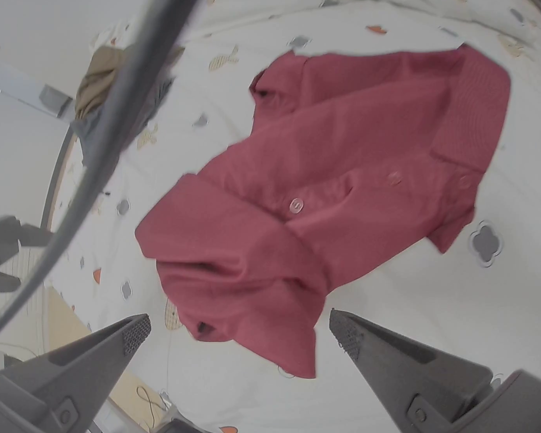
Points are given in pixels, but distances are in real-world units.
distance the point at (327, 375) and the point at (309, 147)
24.7 cm
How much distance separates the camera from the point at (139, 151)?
40.9 cm
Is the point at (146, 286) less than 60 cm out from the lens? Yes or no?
Yes
